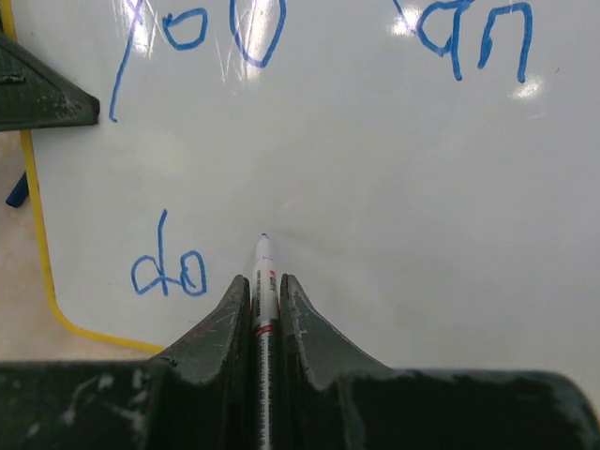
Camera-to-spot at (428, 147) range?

7.3in

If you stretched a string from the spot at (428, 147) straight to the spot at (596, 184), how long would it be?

2.9in

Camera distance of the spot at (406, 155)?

7.5in

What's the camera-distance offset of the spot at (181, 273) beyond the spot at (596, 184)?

2.0in

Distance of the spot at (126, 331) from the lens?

10.0in

